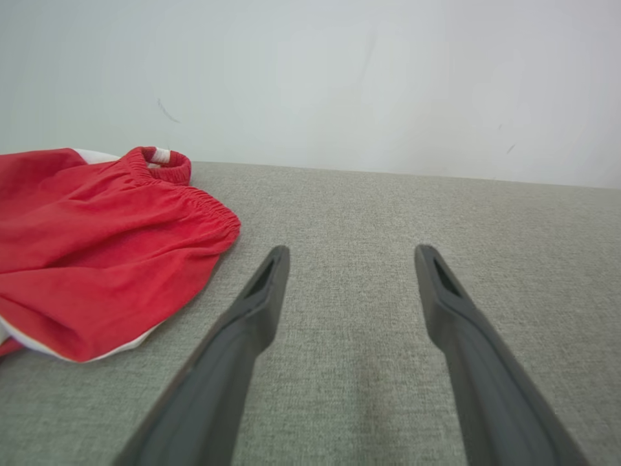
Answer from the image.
Checking: how far is the point at column 269, row 47 from my camera right now in cm? Answer in JSON. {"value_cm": 43.7}
How distant is the point at column 100, row 245 from the point at column 269, row 47 in cm? Answer in JSON. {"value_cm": 37.2}
At what distance from the camera does the point at column 33, row 50 appear in cm? Answer in JSON. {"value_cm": 46.0}
Depth of the point at column 519, row 80 from the viewer in cm? Answer in JSON. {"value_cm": 43.0}
how far past the point at column 100, row 245 is the point at column 134, row 45, depth-wise
In cm, please. Answer in JSON. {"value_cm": 26.5}
Judging by depth only, is the point at column 588, row 30 nearer to the viewer than the point at column 597, row 169? Answer in JSON. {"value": true}
Estimate the distance that separates the point at column 134, row 45 and the point at column 588, row 30. In cm, please. Answer in JSON. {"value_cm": 64.5}
